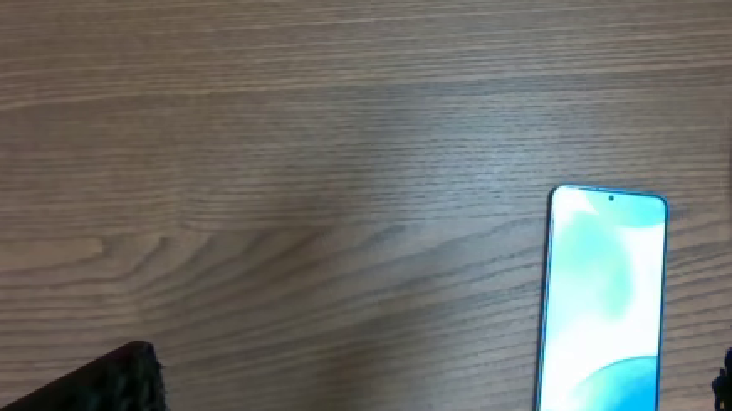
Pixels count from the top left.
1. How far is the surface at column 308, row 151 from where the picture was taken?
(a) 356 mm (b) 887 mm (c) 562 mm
a
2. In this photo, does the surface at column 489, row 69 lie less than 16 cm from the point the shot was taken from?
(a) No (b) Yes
a
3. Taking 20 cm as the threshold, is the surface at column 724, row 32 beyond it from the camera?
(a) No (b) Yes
b
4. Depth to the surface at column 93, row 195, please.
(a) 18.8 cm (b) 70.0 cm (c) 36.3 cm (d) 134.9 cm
c
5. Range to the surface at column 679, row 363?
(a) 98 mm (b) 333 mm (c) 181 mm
b
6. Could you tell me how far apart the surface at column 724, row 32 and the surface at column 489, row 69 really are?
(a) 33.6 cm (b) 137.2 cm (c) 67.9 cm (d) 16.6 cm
d
